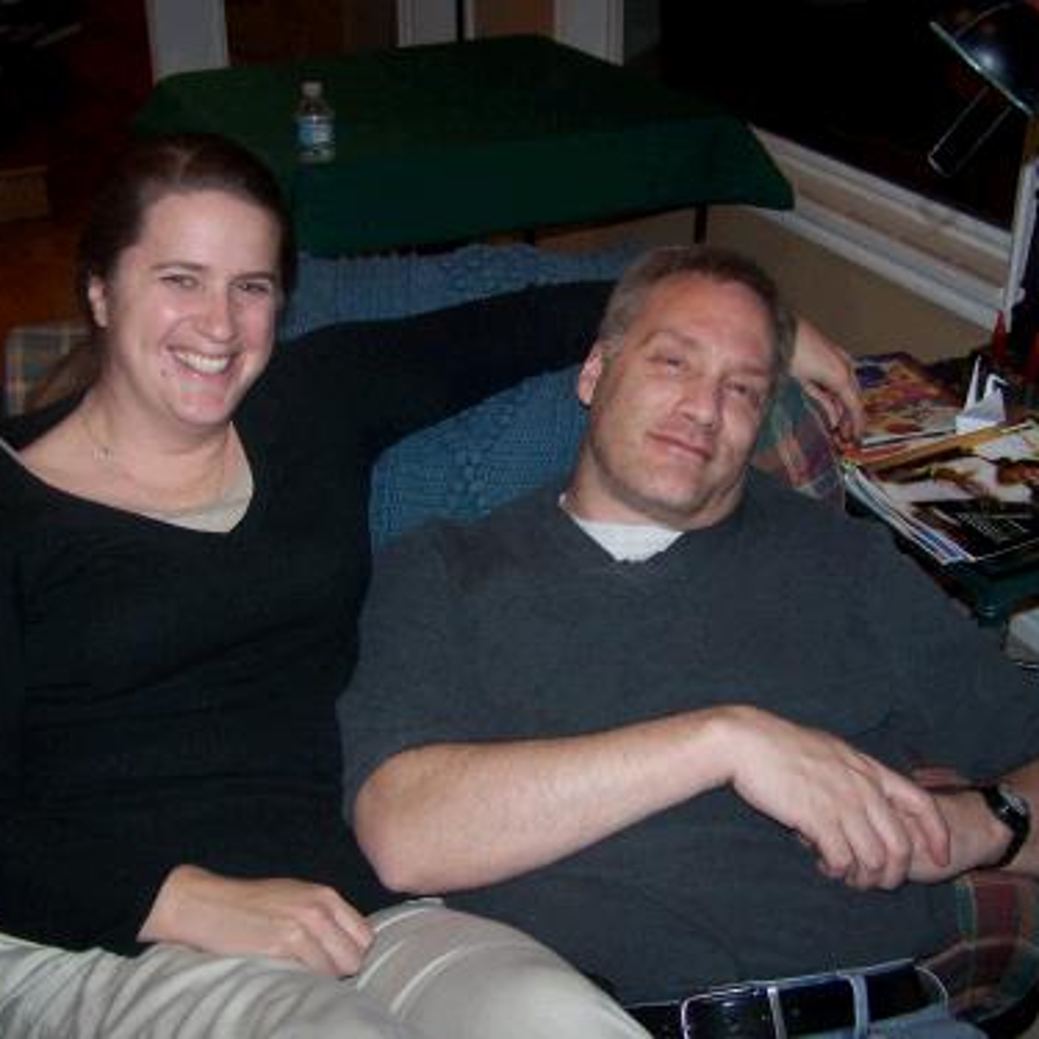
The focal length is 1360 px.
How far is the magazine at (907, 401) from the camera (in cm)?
200.4
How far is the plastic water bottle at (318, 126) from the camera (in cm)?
291.8
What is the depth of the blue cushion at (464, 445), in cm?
167.3
